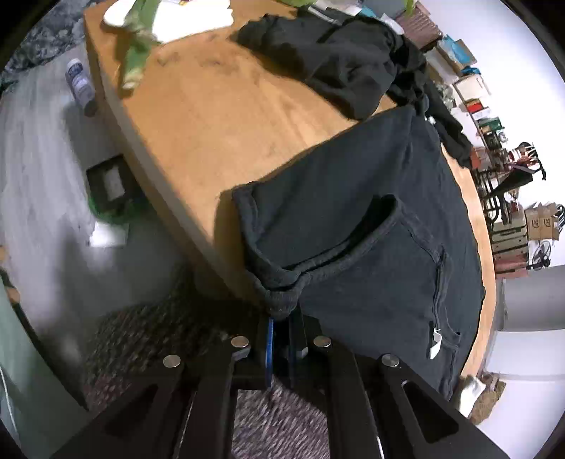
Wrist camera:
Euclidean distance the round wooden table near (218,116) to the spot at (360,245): 12.3 centimetres
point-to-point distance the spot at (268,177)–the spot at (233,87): 7.9 centimetres
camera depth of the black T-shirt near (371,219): 14.6 centimetres
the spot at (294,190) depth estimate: 12.5 centimetres
